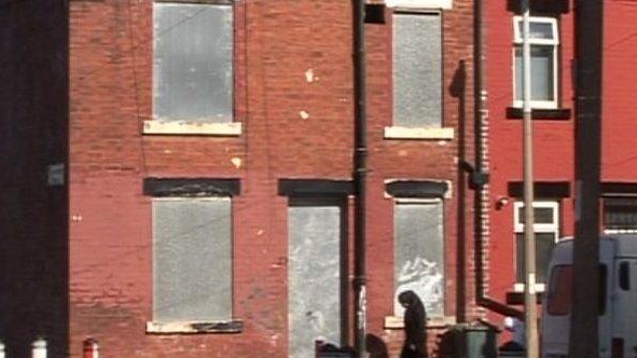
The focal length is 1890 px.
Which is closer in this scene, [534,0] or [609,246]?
[609,246]

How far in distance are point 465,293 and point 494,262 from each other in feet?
2.57

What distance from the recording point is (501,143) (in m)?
31.3

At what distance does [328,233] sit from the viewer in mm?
30433

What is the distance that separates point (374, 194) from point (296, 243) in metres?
1.48

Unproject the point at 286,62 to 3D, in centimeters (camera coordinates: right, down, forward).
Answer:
(-51, -186, 3000)

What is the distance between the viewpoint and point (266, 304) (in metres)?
29.7

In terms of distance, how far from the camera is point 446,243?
101 feet

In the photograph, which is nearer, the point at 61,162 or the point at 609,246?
the point at 609,246

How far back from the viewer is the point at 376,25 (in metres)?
30.5

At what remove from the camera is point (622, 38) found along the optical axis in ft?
105

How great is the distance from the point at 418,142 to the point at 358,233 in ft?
6.04

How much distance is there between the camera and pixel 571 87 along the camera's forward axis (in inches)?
1246

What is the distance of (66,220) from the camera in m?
28.6

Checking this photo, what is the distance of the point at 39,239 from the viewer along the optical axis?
1182 inches

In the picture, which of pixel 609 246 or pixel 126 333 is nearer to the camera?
pixel 609 246

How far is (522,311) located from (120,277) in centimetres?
647

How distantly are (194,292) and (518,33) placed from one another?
7.02 meters

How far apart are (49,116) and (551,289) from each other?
9432mm

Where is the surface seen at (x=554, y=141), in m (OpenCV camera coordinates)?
(3.95, -0.62, 31.57)

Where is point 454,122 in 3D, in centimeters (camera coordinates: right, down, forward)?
(223, -93, 3099)
